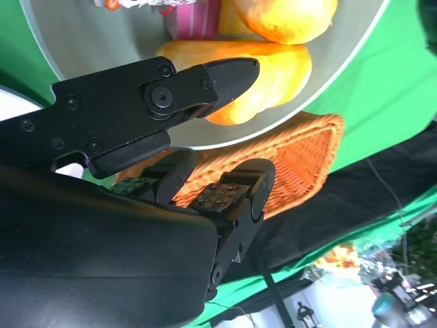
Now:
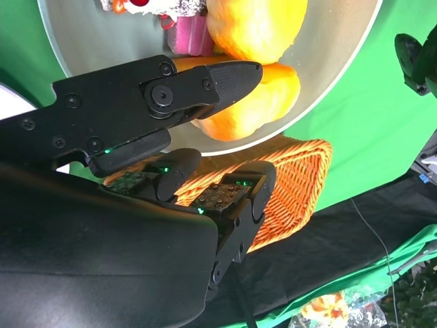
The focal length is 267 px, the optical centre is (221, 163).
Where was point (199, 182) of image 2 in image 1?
[209, 166]
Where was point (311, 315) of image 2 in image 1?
[324, 265]
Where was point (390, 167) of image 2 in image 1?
[408, 125]
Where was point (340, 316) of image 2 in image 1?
[351, 266]
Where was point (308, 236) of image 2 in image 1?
[322, 194]
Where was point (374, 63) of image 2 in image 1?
[395, 20]
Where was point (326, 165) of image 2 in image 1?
[337, 138]
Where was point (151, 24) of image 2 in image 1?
[149, 11]
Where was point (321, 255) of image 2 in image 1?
[334, 212]
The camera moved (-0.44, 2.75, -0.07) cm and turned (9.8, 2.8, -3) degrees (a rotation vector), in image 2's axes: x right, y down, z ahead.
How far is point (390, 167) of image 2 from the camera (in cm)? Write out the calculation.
In image 1: (408, 125)
Lens distortion: small
Corrected for the turn = (408, 125) rotated by (-9.8, -2.8, 3) degrees = (389, 180)
Shift in y = 180 - 167 = 13 px
Pixels from centre = 180 - 163 = 17 px
Depth = (focal length * move down - pixels from centre * move ahead) / shift = (267 * 2.75 - 17 * (-0.07)) / 13 = (734.25 - (-1.19)) / 13 = 735.44 / 13 = 56.6 cm
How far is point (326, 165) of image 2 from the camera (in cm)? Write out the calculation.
In image 1: (337, 138)
Lens distortion: small
Corrected for the turn = (337, 138) rotated by (-9.8, -2.8, 3) degrees = (322, 189)
Shift in y = 189 - 165 = 24 px
Pixels from centre = 189 - 163 = 26 px
Depth = (focal length * move down - pixels from centre * move ahead) / shift = (267 * 2.75 - 26 * (-0.07)) / 24 = (734.25 - (-1.82)) / 24 = 736.07 / 24 = 30.7 cm
